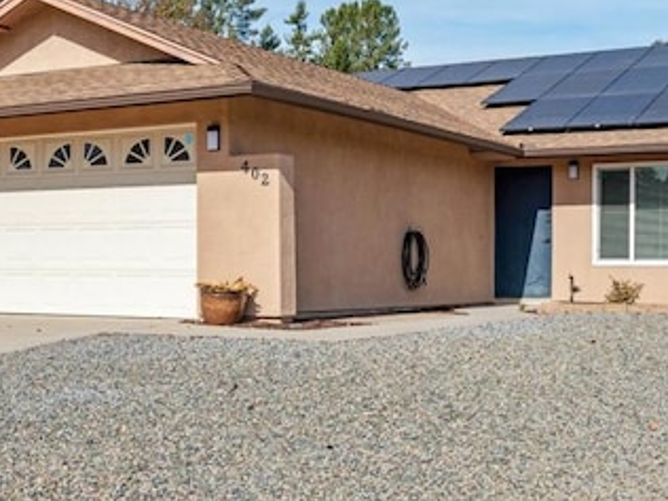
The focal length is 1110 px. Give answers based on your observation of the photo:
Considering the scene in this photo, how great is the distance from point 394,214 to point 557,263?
334cm

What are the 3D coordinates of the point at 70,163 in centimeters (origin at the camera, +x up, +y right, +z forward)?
(105, -317, 1357)

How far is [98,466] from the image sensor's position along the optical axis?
18.5ft

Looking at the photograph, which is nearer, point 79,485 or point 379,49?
point 79,485

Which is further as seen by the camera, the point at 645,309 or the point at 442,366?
the point at 645,309

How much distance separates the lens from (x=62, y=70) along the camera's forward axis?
14.3m

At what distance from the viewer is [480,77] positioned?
68.8 feet

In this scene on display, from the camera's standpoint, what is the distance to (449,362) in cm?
813

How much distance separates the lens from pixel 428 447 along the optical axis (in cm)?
606

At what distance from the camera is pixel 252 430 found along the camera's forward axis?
6303 mm

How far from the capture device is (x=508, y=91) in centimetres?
1941

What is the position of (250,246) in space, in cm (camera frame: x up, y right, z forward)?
(5, -90, 1210)

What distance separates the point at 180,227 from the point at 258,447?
6.99 metres

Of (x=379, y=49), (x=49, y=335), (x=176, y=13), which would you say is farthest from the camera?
(x=379, y=49)

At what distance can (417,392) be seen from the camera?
23.6 ft

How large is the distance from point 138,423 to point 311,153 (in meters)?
7.18

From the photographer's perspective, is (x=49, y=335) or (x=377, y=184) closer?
(x=49, y=335)

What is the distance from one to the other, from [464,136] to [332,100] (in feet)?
10.3

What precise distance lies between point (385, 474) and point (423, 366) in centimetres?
243

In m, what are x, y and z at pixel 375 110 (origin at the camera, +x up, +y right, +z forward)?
(1.77, 0.53, 14.05)

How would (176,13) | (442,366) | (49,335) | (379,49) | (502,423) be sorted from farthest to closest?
(379,49) > (176,13) > (49,335) > (442,366) > (502,423)

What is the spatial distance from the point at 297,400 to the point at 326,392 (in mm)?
274

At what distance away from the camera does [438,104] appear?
65.0ft
